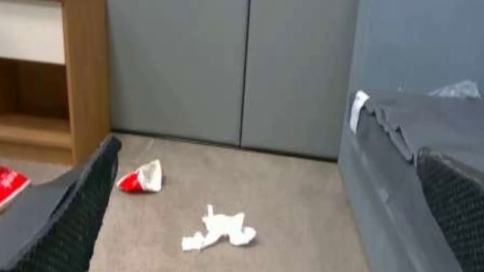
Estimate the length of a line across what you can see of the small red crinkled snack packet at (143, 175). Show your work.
True size ~ 13.0 cm
Edges: (122, 177), (162, 175)
Apparent size = sqrt((162 - 122)**2 + (177 - 175)**2) = 40 px
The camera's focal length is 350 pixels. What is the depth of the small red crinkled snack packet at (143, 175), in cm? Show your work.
Depth = focal length * true size / apparent size = 350 * 13.0 / 40 = 113.8 cm
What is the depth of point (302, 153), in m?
1.50
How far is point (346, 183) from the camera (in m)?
1.24
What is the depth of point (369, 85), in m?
1.19
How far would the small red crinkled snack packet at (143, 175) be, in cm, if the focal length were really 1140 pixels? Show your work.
Depth = focal length * true size / apparent size = 1140 * 13.0 / 40 = 370.5 cm
